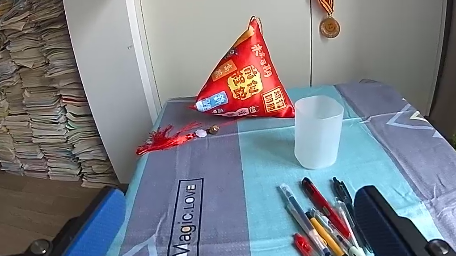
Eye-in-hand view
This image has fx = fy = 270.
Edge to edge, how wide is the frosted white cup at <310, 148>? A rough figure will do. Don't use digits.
seven centimetres
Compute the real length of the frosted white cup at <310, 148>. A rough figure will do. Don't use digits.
twelve centimetres
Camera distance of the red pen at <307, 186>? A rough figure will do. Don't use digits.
thirty-eight centimetres
